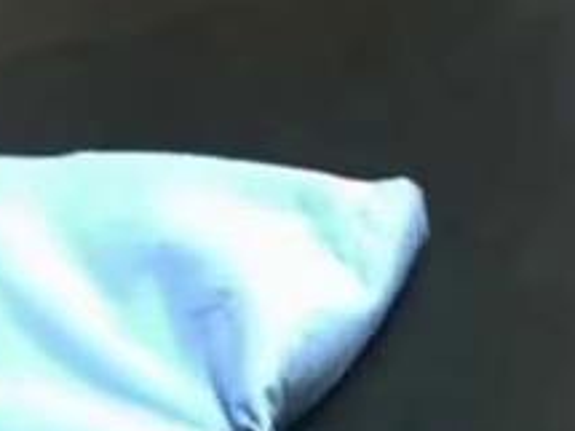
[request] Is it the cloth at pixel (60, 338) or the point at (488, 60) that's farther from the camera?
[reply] The point at (488, 60) is the more distant one.
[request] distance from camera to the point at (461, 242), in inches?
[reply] Maybe 10.4 in.
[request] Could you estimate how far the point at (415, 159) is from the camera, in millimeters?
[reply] It's roughly 303 mm from the lens.
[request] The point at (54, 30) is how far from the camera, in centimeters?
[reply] I'd estimate 54.3 cm.
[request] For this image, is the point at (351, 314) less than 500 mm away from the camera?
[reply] yep
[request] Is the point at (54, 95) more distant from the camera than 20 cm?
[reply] yep
